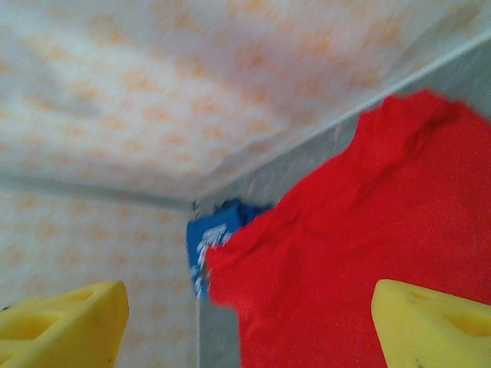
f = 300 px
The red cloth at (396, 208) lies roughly 0.401 meters from the fingertips.
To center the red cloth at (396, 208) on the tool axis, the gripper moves 0.214 meters to the right and 0.153 meters down.
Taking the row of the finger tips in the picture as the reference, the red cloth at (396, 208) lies above it.
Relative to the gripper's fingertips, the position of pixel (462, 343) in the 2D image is lower.
